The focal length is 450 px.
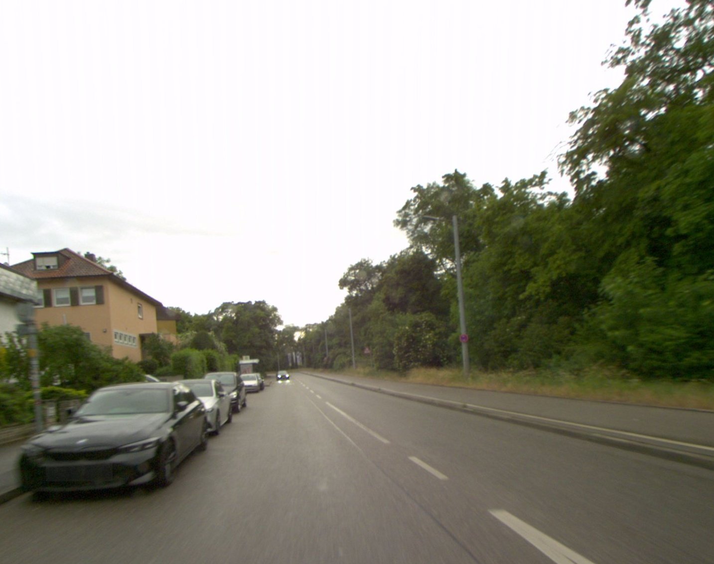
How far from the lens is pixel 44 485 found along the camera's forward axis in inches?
181

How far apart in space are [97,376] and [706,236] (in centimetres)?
2152

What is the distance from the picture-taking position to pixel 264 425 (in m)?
13.1

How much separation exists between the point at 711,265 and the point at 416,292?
32773 millimetres

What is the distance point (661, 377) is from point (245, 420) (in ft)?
41.8

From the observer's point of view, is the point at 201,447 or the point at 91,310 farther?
the point at 91,310

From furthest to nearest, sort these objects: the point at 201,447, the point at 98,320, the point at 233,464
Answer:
1. the point at 98,320
2. the point at 201,447
3. the point at 233,464

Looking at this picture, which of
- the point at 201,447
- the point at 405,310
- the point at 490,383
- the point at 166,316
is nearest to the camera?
the point at 201,447

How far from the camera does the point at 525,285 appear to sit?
2306 cm

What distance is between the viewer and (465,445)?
857 cm

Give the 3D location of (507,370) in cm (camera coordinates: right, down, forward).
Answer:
(732, 438, 2202)

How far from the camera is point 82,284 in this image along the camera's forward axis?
102 ft

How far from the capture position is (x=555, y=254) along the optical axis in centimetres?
2129

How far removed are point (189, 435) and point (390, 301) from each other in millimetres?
42592

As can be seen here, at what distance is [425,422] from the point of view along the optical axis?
12145mm

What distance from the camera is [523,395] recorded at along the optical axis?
15981 millimetres

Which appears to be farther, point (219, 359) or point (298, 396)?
point (219, 359)

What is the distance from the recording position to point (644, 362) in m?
13.8

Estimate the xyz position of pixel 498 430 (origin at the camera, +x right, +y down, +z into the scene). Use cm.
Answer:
(328, 346, 1021)

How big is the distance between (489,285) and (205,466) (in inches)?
958

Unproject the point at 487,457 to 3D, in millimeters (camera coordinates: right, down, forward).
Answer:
(2220, 2990, 7404)

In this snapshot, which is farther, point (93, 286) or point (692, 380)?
point (93, 286)

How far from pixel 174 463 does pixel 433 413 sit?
9.53 m
